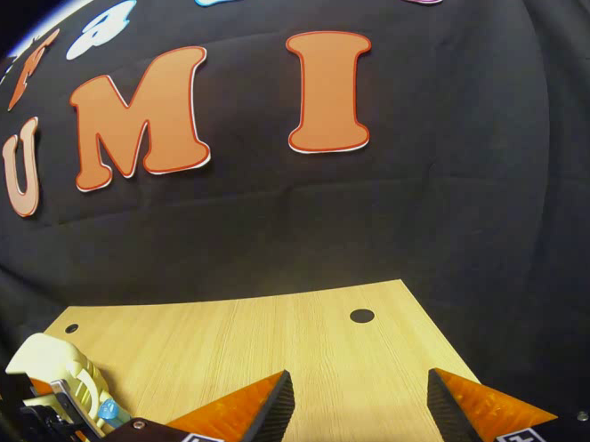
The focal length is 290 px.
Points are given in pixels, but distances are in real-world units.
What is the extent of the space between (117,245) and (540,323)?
1115 mm

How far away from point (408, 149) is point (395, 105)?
11.5 centimetres

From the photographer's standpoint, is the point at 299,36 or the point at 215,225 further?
the point at 215,225

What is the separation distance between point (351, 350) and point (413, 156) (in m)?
0.473

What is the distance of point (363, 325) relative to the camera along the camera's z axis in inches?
21.37

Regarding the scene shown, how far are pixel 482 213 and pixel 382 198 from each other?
249 millimetres

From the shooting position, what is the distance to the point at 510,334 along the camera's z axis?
23.20 inches

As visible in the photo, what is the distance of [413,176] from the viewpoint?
591 millimetres

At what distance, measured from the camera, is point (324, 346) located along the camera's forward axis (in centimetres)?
49.4

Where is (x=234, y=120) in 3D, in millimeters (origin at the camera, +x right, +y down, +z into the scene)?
(-127, -227, 535)

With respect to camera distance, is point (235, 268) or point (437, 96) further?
point (235, 268)

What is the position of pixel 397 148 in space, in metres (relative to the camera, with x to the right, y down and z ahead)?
(0.210, -0.179, 0.566)

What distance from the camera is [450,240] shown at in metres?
0.617

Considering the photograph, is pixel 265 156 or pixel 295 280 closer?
pixel 265 156

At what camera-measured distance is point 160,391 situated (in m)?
0.400

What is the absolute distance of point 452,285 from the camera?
65.2 centimetres

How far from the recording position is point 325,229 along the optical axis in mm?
641

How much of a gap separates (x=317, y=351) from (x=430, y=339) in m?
0.219

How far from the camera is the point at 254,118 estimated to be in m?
0.536

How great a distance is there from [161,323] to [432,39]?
3.257 feet

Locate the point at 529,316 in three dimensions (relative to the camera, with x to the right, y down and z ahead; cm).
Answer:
(60.2, 27.2, 52.1)
